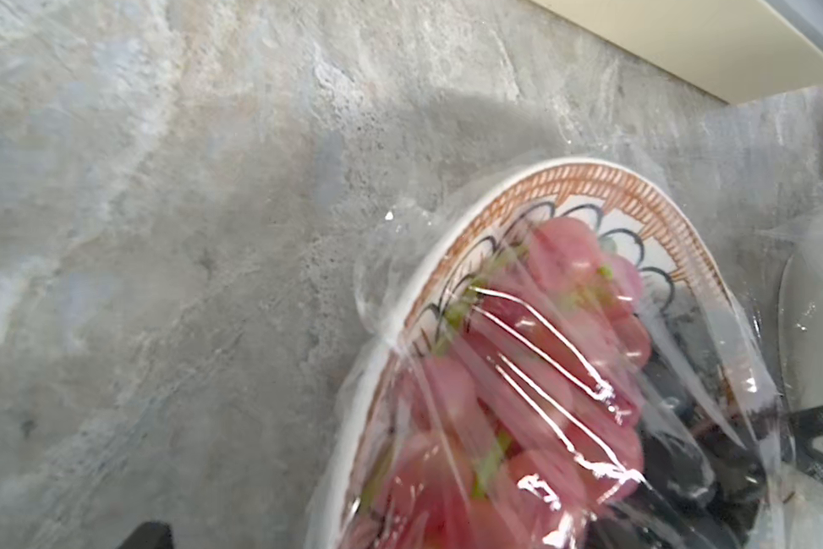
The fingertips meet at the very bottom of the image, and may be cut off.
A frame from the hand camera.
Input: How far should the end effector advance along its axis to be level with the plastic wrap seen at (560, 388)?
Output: 4.0 cm or so.
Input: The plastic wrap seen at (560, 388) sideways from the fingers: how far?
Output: Probably 4.1 cm to the right.
